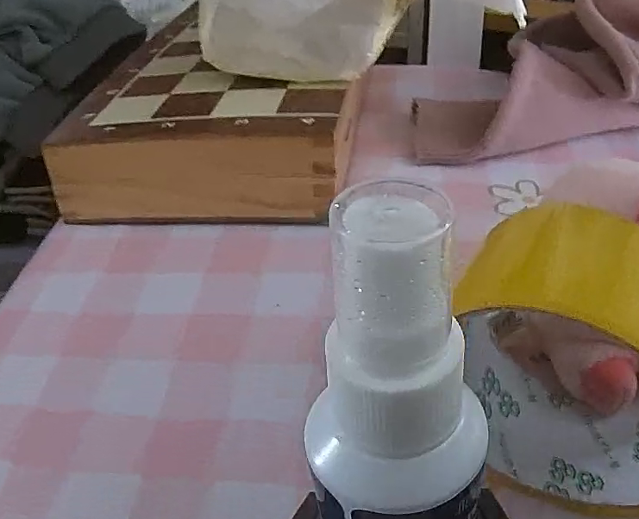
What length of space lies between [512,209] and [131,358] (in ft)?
0.62

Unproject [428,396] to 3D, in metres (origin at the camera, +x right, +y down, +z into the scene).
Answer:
(0.015, 0.019, 0.088)

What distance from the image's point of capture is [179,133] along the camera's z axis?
0.28 m

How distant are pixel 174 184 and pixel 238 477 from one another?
150 millimetres

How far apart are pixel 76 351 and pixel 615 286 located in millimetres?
201

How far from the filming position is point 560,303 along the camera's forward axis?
138mm

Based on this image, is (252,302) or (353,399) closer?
(353,399)

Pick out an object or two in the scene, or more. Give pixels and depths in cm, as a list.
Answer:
- spray bottle [397, 428]: 9.1 cm
- chessboard box [205, 135]: 28.2 cm

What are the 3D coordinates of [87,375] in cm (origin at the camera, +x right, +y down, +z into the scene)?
(-9.1, 4.2, 23.5)

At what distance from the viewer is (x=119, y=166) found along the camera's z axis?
0.967 ft

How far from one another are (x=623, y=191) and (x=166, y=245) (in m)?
0.20

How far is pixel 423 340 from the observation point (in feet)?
0.28

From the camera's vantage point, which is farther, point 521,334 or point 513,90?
point 513,90

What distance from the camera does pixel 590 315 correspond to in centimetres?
13.4

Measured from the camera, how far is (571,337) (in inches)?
7.67

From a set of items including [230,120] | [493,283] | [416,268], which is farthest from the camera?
[230,120]

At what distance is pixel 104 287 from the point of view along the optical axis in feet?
0.91

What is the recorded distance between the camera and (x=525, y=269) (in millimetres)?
151
